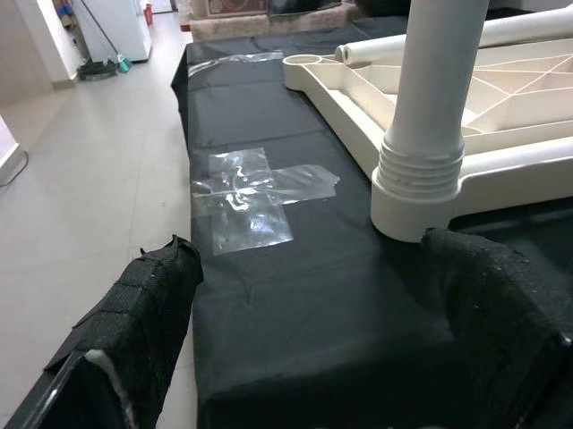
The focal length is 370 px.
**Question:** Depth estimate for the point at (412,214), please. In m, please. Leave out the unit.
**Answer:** 0.223

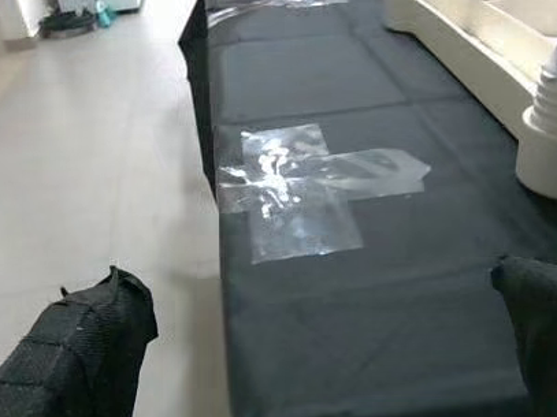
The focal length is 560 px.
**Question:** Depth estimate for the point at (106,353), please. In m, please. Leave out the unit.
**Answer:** 0.080

